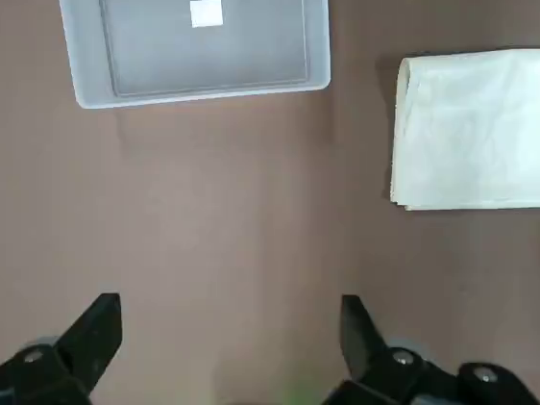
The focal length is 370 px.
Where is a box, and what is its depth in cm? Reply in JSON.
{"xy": [80, 50], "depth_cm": 48.7}
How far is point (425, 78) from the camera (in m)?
0.549
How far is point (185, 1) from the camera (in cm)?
54.4
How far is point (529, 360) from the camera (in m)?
0.649
